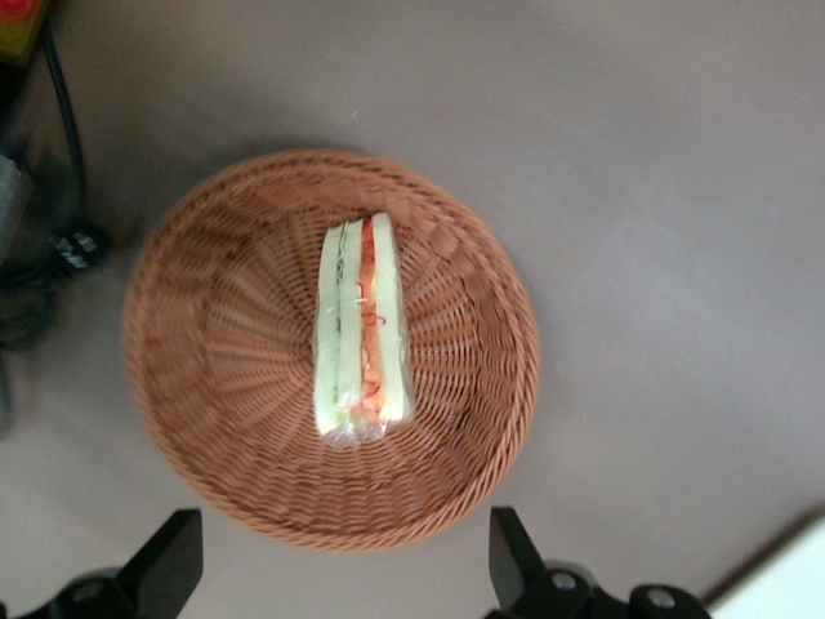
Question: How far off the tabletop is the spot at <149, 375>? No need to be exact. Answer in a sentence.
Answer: It's 5 cm up.

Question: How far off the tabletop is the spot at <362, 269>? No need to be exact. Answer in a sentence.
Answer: Its height is 6 cm.

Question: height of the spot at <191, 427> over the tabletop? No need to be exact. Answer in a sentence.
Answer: Its height is 4 cm.

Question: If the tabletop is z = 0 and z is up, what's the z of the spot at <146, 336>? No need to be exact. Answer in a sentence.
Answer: Its height is 5 cm.

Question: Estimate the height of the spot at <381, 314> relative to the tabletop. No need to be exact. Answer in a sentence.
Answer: Its height is 9 cm.

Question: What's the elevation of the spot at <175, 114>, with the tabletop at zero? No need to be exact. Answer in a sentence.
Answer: Its height is 0 cm.

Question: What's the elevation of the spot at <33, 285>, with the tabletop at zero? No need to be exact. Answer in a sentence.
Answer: It's 2 cm up.

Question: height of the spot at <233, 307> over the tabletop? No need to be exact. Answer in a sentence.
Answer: Its height is 2 cm.

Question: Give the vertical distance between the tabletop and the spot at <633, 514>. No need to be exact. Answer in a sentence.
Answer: Its height is 0 cm.

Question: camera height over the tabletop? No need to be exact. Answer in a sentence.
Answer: The camera is at 37 cm.

